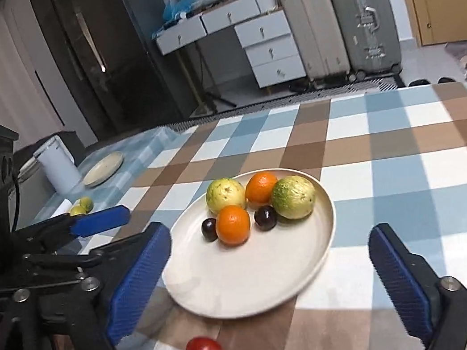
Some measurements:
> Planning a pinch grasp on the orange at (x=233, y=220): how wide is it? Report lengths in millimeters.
36 mm
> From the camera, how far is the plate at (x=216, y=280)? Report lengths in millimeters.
257 mm
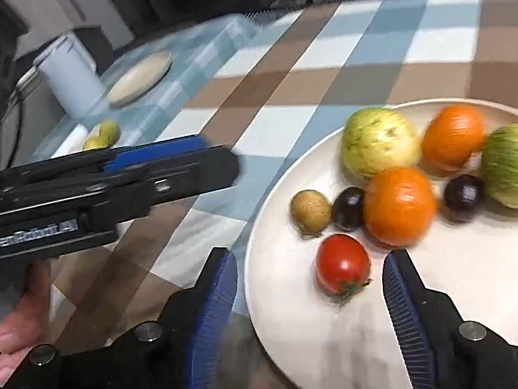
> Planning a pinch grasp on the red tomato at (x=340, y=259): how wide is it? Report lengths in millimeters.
28 mm
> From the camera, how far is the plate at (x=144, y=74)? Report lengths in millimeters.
854 mm
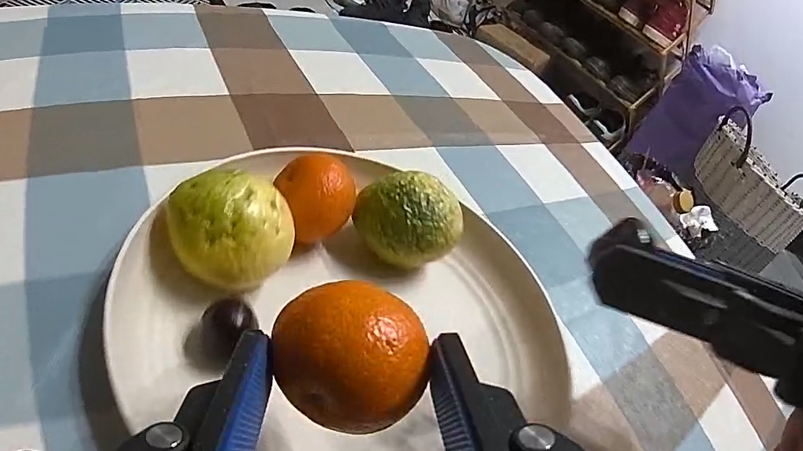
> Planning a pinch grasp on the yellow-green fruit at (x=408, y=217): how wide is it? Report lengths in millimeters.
47 mm
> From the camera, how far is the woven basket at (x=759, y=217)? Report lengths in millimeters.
799 mm
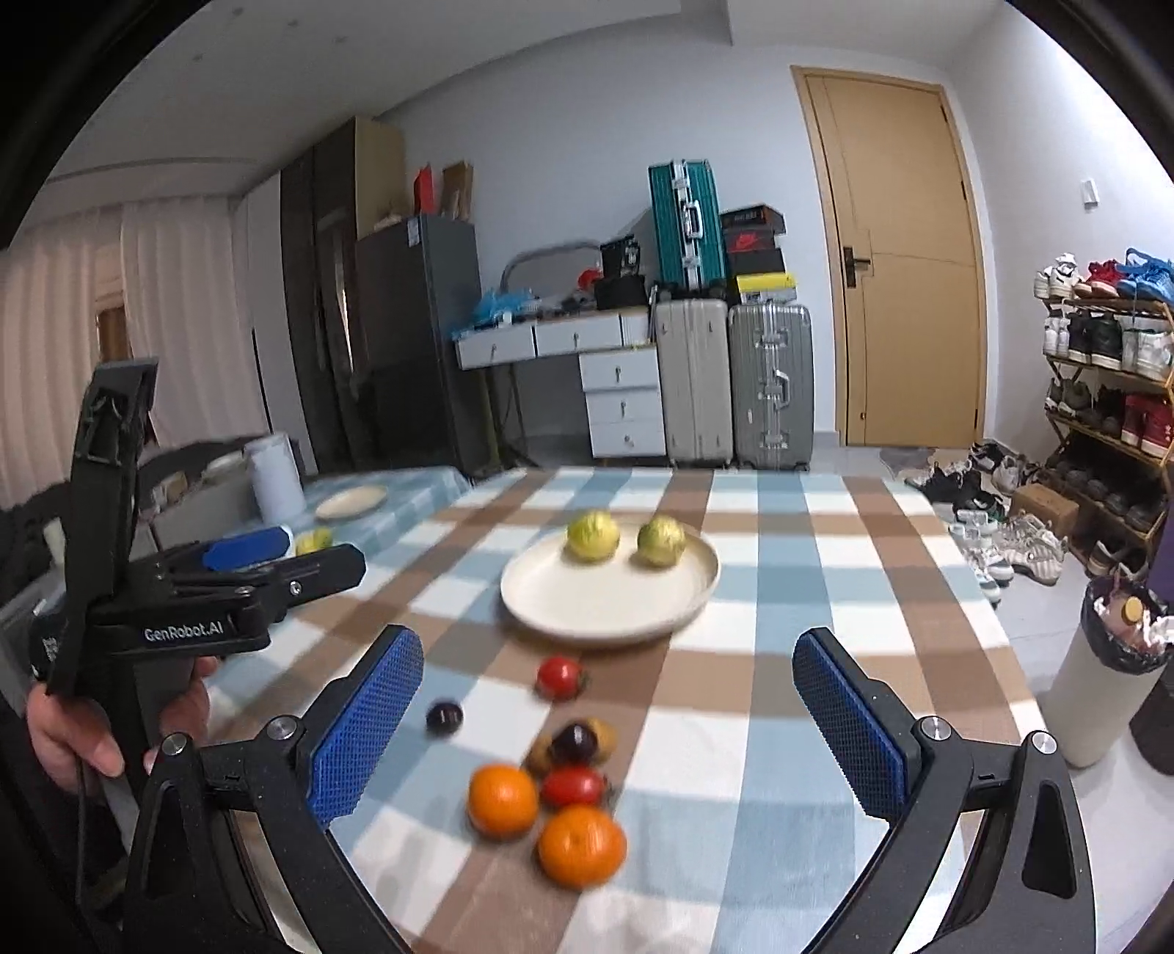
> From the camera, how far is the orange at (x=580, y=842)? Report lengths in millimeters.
158 mm
